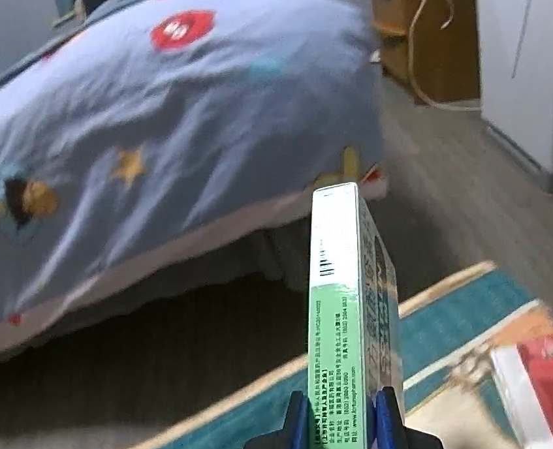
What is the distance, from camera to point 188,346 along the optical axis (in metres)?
0.69

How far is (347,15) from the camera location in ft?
1.34

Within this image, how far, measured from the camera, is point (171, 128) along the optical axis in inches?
16.23

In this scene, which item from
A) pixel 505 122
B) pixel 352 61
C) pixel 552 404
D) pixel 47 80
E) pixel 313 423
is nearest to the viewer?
pixel 313 423

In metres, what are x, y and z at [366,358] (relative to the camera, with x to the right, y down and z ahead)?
(0.026, 0.039, 0.109)

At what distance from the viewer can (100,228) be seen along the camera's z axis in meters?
0.46

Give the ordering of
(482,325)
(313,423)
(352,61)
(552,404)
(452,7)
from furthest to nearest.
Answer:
(452,7) > (352,61) > (482,325) > (552,404) > (313,423)

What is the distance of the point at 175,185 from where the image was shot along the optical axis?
0.42m

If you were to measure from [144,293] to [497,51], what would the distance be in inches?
37.37

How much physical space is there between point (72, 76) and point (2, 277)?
0.30m

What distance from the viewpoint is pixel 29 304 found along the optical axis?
0.51 meters

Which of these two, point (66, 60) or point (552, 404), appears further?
point (66, 60)

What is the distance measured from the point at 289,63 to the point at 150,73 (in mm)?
158

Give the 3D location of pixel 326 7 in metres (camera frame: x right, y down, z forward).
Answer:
(0.045, -0.252, 0.412)

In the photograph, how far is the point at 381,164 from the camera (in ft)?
1.31

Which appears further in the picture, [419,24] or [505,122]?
[419,24]

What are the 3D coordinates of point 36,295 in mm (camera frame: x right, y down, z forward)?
(-349, 81, 500)

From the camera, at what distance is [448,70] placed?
1225 mm

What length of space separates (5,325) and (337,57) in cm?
60.2

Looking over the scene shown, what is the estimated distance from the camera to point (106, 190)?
0.45 meters

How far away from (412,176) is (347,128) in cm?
62.2

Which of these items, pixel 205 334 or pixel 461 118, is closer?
pixel 205 334

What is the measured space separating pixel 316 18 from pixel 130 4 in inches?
14.21
